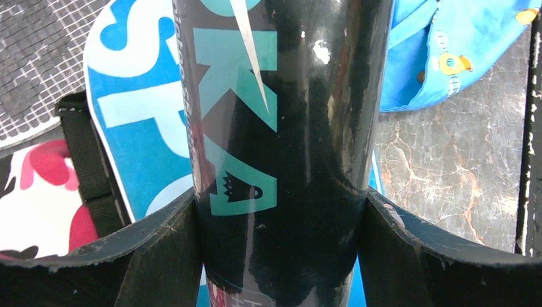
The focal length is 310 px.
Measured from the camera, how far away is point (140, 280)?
0.074 m

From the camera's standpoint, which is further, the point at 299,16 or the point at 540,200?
the point at 540,200

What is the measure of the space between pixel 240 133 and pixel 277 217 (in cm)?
2.8

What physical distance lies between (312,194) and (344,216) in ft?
0.057

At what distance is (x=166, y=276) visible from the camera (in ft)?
0.294

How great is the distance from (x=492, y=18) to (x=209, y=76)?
35.5 cm

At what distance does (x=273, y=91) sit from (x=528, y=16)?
14.27 inches

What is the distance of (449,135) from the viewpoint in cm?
30.7

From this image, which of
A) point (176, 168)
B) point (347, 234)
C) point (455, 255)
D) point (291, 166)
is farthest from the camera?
point (176, 168)

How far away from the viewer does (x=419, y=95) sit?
0.274m

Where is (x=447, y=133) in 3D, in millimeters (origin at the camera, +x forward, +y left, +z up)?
(307, -179, 20)

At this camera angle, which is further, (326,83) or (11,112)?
(11,112)

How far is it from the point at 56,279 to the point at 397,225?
0.082 meters

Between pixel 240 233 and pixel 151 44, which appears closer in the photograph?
pixel 240 233

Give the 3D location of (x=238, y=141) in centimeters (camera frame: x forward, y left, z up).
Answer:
(8.4, 0.9, 0.3)

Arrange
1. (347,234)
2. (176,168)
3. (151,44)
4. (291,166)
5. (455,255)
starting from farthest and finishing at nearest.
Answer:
(151,44)
(176,168)
(347,234)
(291,166)
(455,255)

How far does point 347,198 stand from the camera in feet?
0.318

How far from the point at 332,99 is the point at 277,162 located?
0.072 feet

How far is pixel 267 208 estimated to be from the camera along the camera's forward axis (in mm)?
91

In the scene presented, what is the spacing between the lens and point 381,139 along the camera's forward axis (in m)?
0.304

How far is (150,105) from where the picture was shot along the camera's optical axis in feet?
0.898

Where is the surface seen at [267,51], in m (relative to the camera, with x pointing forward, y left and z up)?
(0.072, 0.001, 0.024)

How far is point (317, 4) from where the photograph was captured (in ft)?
0.223
